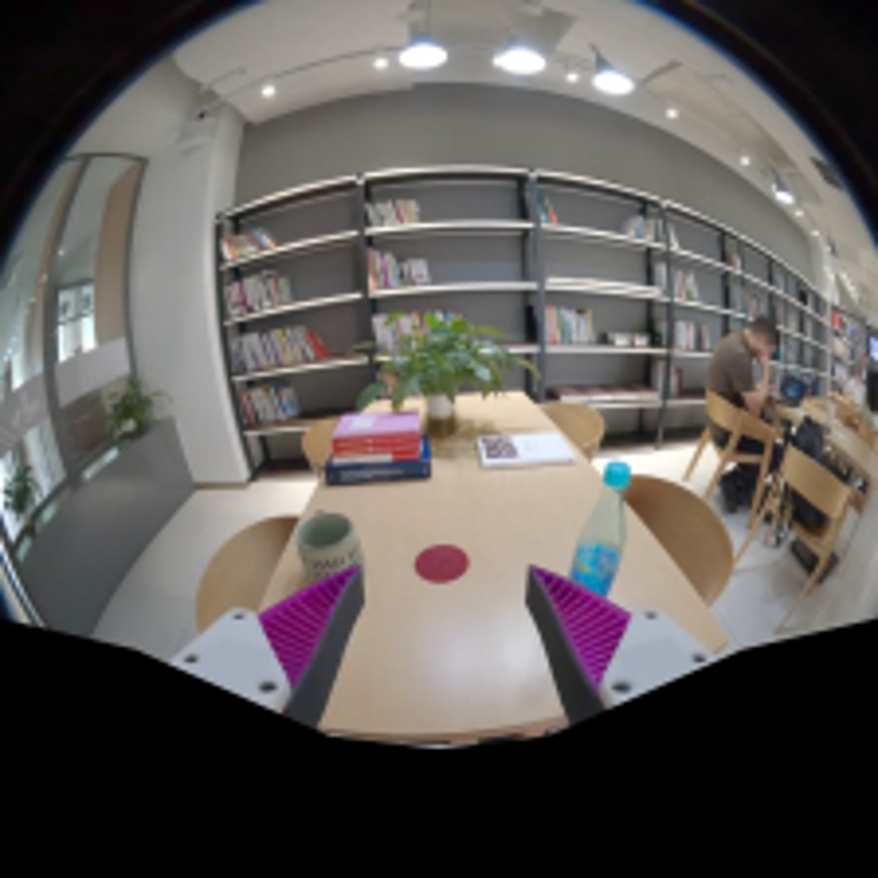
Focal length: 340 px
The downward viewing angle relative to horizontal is 23°.
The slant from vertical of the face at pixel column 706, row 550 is 21°.
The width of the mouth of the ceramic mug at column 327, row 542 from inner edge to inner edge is 90 millimeters.
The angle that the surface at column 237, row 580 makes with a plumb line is 27°.
